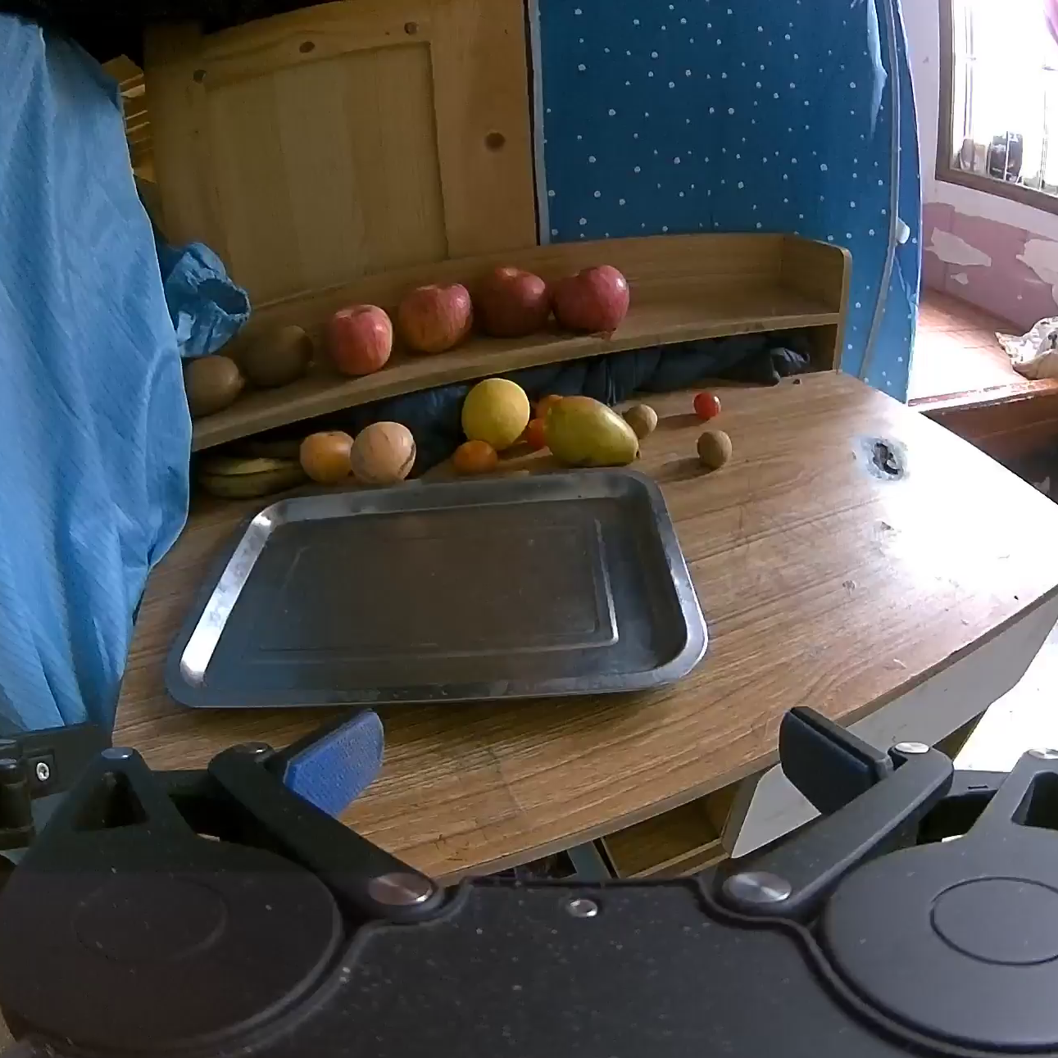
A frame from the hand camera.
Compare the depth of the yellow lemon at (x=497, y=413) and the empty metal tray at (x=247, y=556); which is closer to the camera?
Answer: In the comparison between the yellow lemon at (x=497, y=413) and the empty metal tray at (x=247, y=556), the closer to the camera is the empty metal tray.
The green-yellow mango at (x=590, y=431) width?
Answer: To fit around the green-yellow mango at (x=590, y=431), the fingers should spread 2.7 inches.
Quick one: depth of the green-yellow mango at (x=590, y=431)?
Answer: The range from the camera to the green-yellow mango at (x=590, y=431) is 17.5 inches.
